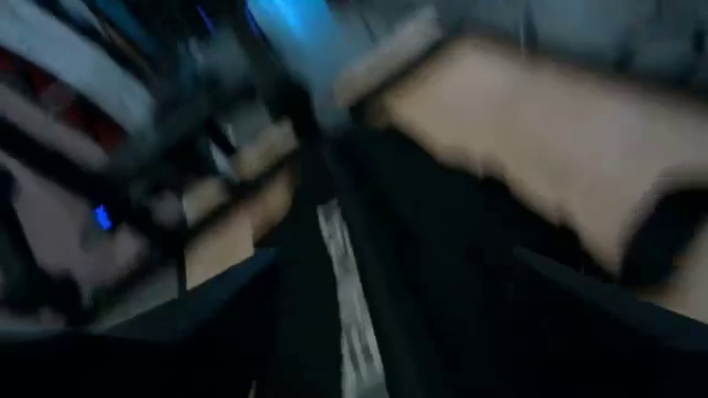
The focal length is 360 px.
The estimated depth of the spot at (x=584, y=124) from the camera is forty-six centimetres.
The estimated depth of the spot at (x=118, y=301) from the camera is seventy-four centimetres.
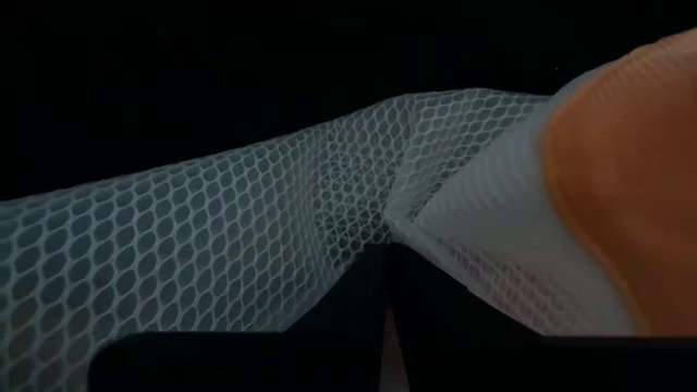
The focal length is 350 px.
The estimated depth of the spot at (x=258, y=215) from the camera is ten centimetres.
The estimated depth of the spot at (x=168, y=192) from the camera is ten centimetres.
